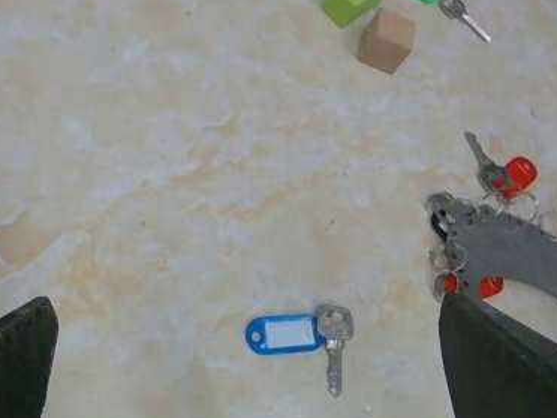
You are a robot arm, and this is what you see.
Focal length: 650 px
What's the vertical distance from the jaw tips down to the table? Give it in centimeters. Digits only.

20.9

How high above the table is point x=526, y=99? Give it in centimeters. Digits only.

0.0

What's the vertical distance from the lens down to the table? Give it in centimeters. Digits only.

34.6

